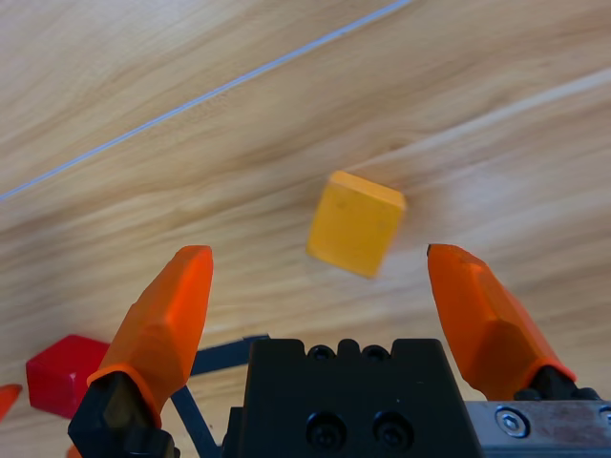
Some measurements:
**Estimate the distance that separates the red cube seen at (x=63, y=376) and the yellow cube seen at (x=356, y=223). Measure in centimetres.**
22.8

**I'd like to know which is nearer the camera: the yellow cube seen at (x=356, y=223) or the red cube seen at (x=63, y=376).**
yellow cube

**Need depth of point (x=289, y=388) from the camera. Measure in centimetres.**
7.2

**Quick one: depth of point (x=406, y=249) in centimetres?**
21.6

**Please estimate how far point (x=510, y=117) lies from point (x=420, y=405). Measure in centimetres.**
16.8

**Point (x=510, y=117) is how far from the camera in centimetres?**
18.5

